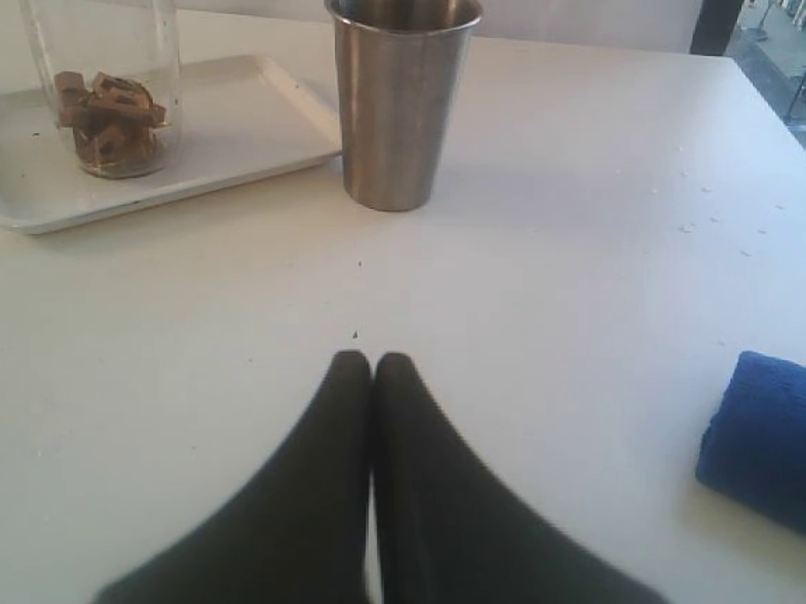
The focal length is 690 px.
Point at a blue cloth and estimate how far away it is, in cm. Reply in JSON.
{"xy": [756, 456], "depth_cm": 27.1}
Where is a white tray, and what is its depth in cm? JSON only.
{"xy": [255, 124], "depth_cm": 54.8}
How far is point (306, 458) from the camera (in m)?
0.082
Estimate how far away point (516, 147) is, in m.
0.536
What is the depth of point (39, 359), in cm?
34.1
